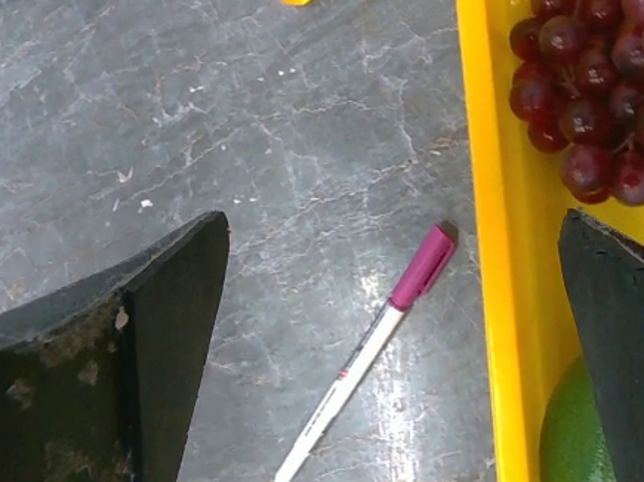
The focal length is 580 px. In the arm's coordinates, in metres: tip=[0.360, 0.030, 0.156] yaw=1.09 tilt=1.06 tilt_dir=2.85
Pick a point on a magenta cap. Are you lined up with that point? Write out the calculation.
Magenta cap: at (438, 247)
Spot straight below the gripper: (489, 231)
Error right in the image: about -0.023 m
Error up in the image: about -0.008 m
Image right, in the arm's axes = (cos(yaw), sin(yaw)) = (cos(1.09), sin(1.09)) = (0.462, 0.887)
Image up, in the arm's axes = (-sin(yaw), cos(yaw)) = (-0.887, 0.462)
Move = error right * image right + error up * image up = -0.023 * (0.462, 0.887) + (-0.008) * (-0.887, 0.462) = (-0.004, -0.024) m
Target = tip + move = (0.360, 0.030) + (-0.004, -0.024) = (0.356, 0.006) m
Distance to move = sqrt((-0.004)^2 + (-0.024)^2) = 0.024 m
Lined up (within 0.02 m)? 0.024 >= 0.02, so no
